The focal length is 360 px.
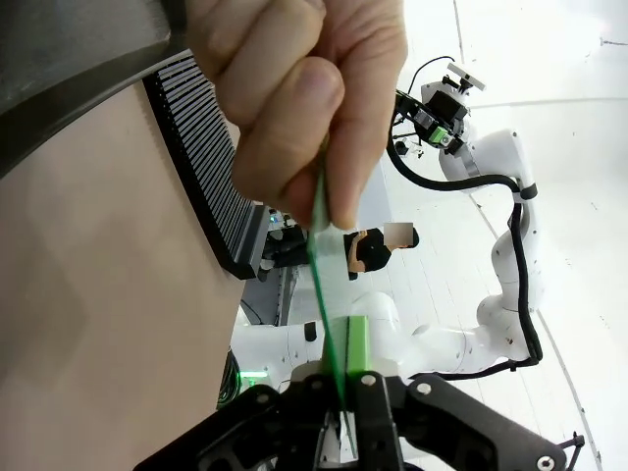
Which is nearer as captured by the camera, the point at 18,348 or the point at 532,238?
the point at 18,348

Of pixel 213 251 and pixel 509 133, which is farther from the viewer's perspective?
pixel 509 133

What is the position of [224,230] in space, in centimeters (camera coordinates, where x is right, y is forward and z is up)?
(-13.4, 51.8, 1.6)

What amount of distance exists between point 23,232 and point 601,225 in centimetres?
536.3

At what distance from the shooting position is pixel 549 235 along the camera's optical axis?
3833 millimetres

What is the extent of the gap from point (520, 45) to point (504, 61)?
303mm

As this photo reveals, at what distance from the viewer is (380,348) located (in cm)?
69.6

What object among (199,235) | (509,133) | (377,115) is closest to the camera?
(377,115)

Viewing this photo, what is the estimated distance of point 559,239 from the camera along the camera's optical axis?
12.265 ft

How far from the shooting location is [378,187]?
2433mm

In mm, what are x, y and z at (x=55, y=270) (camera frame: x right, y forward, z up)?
(-197, 220, -23)

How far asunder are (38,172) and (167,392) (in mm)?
253

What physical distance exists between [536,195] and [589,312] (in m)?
3.426

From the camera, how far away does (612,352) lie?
245.9 cm

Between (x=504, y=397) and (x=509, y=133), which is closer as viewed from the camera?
(x=509, y=133)

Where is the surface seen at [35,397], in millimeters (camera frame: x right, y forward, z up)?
(-191, 172, -107)

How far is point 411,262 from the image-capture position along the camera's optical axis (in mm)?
4041

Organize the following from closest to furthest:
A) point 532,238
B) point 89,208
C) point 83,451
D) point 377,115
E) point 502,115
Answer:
point 377,115 → point 83,451 → point 89,208 → point 532,238 → point 502,115

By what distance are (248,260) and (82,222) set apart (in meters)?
0.309

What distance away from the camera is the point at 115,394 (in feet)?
0.837

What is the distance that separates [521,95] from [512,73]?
322 millimetres

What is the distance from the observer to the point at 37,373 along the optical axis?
7.11 inches

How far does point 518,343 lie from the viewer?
26.06 inches
